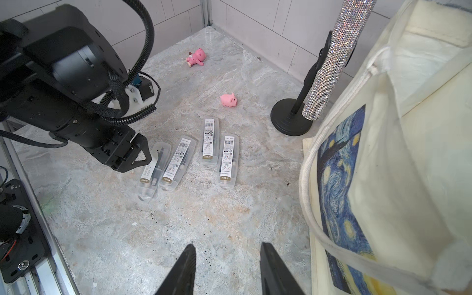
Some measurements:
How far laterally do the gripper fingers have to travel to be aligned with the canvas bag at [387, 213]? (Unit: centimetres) 13.6 centimetres to the right
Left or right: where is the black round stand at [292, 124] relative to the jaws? Right
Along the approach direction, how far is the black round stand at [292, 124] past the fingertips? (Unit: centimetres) About 36.7 centimetres
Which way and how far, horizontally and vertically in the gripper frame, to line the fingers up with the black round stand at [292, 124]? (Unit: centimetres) 16.7 centimetres to the right, 3.8 centimetres down
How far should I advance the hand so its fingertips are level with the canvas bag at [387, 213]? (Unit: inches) About 1.8 inches
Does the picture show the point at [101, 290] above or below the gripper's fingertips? Below
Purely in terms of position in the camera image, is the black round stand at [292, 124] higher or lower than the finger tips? Higher
